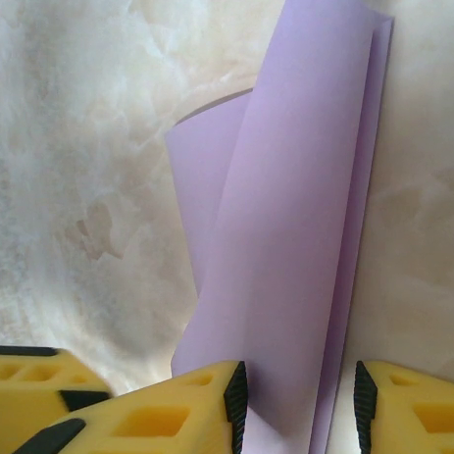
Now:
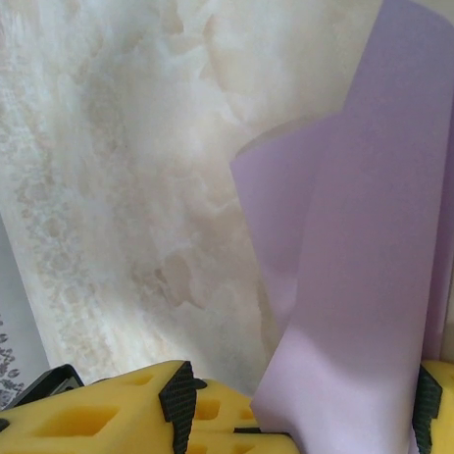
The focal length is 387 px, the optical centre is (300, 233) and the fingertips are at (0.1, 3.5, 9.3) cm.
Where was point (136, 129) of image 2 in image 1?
[67, 72]
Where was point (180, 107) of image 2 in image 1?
[109, 43]
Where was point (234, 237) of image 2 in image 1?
[153, 175]
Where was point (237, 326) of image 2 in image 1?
[152, 271]
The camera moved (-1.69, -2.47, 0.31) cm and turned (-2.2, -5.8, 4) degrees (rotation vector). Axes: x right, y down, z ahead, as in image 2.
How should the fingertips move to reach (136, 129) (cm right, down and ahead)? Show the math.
In image 1: (67, 72)
Lens distortion: small
With the camera's turn undone = (67, 72) rotated by (2.2, 5.8, -4) degrees = (104, 78)
Parallax in y = 78 − 129 = -51 px
Pixels from centre = 78 − 233 = -155 px
Depth = (focal length × move down − pixels from centre × move ahead) ÷ parallax = (387 × (-2.47) − (-155) × 0.31) ÷ (-51) = (-955.89 − (-48.05)) ÷ (-51) = -907.84 ÷ (-51) = 17.8 cm
Right of the camera = (x − centre x) × depth ÷ focal length = (136 − 300) × 17.8 ÷ 387 = -7.5 cm
Down from the camera = (y − centre y) × depth ÷ focal length = (129 − 233) × 17.8 ÷ 387 = -4.8 cm
From the fingertips = (right, down, depth) − fingertips = (-7.5, -4.8, 17.8) − (0.1, 3.5, 9.3) = (-7.6, -8.3, 8.5) cm
Between the fingers? no
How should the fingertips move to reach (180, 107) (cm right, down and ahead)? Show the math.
In image 1: (109, 43)
Lens distortion: small
With the camera's turn undone = (109, 43) rotated by (2.2, 5.8, -4) degrees = (140, 46)
Parallax in y = 46 − 107 = -61 px
Pixels from centre = 46 − 233 = -187 px
Depth = (focal length × move down − pixels from centre × move ahead) ÷ parallax = (387 × (-2.47) − (-187) × 0.31) ÷ (-61) = (-955.89 − (-57.97)) ÷ (-61) = -897.92 ÷ (-61) = 14.7 cm
Right of the camera = (x − centre x) × depth ÷ focal length = (180 − 300) × 14.7 ÷ 387 = -4.6 cm
Down from the camera = (y − centre y) × depth ÷ focal length = (107 − 233) × 14.7 ÷ 387 = -4.8 cm
From the fingertips = (right, down, depth) − fingertips = (-4.6, -4.8, 14.7) − (0.1, 3.5, 9.3) = (-4.7, -8.3, 5.4) cm
Between the fingers? no
